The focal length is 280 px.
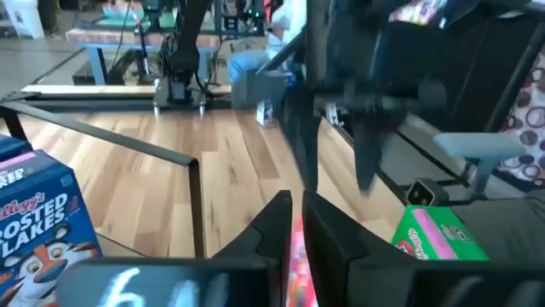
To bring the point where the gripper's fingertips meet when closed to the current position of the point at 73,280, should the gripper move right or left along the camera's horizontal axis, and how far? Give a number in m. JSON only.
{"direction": "left", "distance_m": 0.036}

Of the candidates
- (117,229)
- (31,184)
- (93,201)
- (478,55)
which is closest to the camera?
(31,184)

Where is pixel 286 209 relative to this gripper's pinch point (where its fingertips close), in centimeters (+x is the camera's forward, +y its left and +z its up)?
(-2.3, 0.6, 0.3)

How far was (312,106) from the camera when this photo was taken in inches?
8.38

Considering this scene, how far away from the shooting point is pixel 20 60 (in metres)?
3.572

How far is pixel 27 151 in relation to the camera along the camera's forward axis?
0.209 metres

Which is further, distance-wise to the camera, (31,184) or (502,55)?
(502,55)

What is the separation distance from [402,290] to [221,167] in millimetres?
470

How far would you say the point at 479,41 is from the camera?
5.112ft

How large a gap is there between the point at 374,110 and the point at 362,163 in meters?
0.049

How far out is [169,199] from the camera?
16.40 inches

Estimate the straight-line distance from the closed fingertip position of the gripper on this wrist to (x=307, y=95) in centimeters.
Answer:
12.0

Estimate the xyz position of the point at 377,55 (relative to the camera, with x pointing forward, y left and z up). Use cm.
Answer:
(18.4, -6.9, 6.8)

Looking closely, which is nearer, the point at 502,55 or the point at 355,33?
the point at 355,33

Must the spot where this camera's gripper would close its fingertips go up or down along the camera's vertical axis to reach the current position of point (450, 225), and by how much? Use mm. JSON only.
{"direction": "down", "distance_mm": 41}

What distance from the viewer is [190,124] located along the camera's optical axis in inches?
24.74

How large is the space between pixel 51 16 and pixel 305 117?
21.123 ft

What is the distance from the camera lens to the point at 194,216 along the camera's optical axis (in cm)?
20.8

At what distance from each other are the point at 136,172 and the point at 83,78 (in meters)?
1.812

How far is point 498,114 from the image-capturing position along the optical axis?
156.0 centimetres

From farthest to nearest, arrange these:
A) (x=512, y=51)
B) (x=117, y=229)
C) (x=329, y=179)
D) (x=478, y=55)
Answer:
(x=478, y=55) > (x=512, y=51) > (x=329, y=179) > (x=117, y=229)

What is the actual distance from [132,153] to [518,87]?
1.878m

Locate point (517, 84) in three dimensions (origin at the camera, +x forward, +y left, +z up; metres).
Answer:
(1.465, -1.303, 0.383)

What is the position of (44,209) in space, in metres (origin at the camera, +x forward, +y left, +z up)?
(0.185, 0.156, -0.036)

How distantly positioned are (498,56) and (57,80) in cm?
393.8

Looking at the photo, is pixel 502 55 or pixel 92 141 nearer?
pixel 92 141

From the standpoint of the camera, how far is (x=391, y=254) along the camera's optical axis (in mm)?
60
